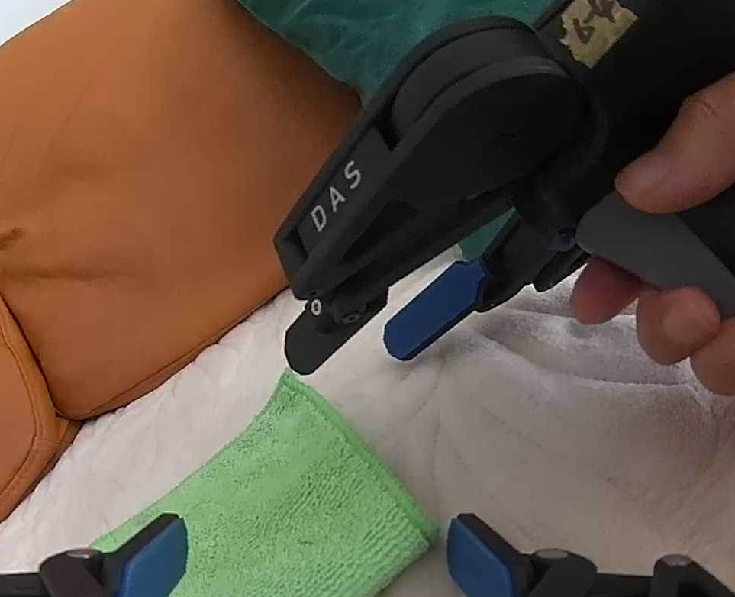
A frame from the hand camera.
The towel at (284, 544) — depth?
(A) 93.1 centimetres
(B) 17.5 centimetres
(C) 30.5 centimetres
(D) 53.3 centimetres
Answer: B
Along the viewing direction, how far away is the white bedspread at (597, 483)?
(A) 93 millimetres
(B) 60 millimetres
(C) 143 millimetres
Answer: C
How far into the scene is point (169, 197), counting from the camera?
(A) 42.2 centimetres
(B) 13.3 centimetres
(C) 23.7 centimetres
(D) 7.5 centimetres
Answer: A
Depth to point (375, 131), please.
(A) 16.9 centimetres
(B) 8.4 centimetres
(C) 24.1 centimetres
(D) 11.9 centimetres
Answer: D
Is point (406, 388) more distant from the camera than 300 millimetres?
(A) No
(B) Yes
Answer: A
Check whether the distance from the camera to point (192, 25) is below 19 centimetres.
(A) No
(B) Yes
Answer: A
